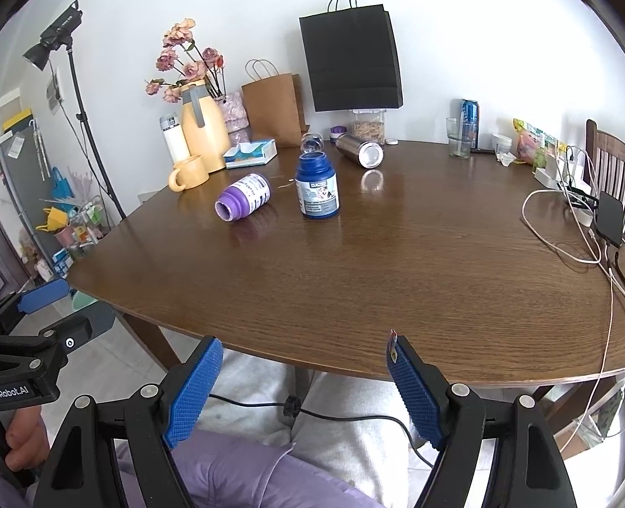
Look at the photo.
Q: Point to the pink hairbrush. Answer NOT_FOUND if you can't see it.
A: NOT_FOUND
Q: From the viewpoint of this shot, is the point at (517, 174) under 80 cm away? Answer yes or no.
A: yes
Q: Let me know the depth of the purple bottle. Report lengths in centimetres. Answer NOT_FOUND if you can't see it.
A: 40.1 cm
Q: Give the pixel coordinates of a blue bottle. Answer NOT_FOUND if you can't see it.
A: (317, 187)
